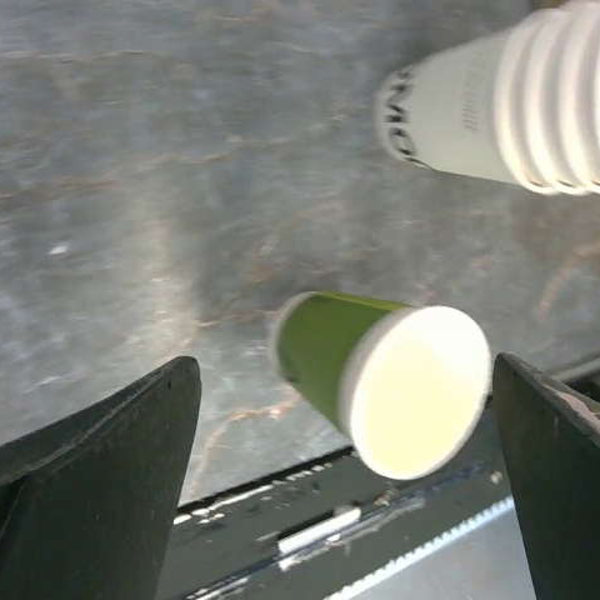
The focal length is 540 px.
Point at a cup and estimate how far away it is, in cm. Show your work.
Position in the image: (384, 361)
Edge pixels: (366, 462), (387, 301)
Size in pixels = sqrt((387 - 366)^2 + (462 - 301)^2) = 162 px
Real size: about 7.8 cm
Depth = focal length * real size / size in pixels = 540 * 7.8 / 162 = 26.0 cm
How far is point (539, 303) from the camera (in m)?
0.498
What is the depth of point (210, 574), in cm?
34.5
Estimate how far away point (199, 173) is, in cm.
28.8
